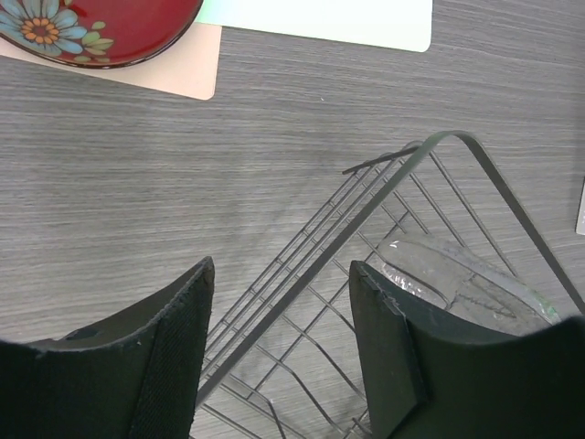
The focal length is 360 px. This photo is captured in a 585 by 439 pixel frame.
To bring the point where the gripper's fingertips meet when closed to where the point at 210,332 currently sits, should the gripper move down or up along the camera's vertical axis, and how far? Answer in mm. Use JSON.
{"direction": "down", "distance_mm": 71}

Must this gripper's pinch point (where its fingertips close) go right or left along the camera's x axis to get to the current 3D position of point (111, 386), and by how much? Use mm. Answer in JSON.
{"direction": "left", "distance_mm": 27}

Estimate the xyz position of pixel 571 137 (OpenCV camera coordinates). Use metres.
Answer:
(0.340, -0.102, 0.433)

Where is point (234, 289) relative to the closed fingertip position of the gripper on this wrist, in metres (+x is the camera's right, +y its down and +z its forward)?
(-0.045, 0.037, 0.143)

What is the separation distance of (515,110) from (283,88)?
0.273m

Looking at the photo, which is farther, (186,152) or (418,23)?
(418,23)

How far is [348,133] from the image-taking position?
320 millimetres

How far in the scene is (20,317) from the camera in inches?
9.40

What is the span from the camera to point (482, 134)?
1.243ft

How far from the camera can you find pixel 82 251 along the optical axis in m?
0.250

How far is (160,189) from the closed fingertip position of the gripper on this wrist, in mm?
156

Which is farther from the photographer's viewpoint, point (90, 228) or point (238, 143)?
point (238, 143)

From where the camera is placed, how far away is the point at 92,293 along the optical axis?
25.4 centimetres

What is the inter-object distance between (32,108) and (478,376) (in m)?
0.285

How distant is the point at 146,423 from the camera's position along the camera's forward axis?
0.249ft

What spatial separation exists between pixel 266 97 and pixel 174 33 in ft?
0.266

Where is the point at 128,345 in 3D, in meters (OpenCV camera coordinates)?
(-0.031, 0.023, 0.066)

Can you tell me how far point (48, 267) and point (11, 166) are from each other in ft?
0.229

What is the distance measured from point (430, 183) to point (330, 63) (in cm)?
15.3

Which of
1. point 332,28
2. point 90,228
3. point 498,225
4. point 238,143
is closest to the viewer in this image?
point 90,228

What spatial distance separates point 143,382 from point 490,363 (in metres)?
0.064

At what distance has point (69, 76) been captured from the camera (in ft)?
0.784

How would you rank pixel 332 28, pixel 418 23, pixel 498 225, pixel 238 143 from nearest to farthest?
pixel 238 143 → pixel 332 28 → pixel 418 23 → pixel 498 225

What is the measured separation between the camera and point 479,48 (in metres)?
0.369

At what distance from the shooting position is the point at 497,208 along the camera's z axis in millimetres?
395

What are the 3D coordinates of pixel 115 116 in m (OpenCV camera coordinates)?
(-0.125, -0.074, 0.251)

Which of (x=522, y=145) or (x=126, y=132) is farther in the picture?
(x=522, y=145)
